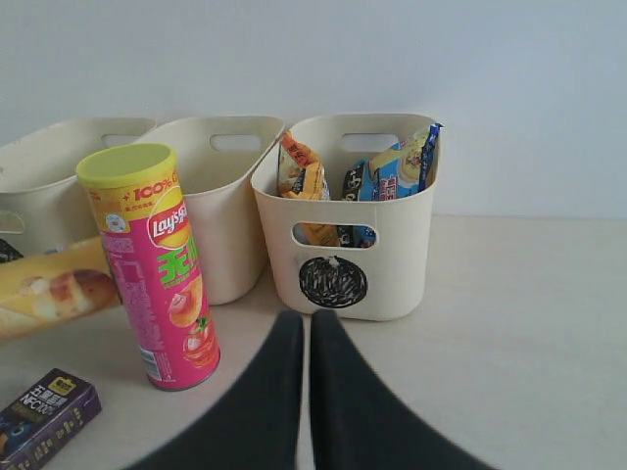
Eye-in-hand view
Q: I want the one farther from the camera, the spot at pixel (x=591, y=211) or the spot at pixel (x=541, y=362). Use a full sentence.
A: Of the spot at pixel (x=591, y=211) and the spot at pixel (x=541, y=362), the one sitting further away is the spot at pixel (x=591, y=211).
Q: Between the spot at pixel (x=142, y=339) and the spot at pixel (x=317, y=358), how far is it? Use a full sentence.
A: The Euclidean distance from the spot at pixel (x=317, y=358) to the spot at pixel (x=142, y=339) measures 0.353 m.
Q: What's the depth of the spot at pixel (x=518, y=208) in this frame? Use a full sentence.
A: The range from the camera to the spot at pixel (x=518, y=208) is 0.635 m.
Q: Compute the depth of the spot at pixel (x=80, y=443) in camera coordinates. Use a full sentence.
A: The estimated depth of the spot at pixel (x=80, y=443) from the camera is 0.394 m.
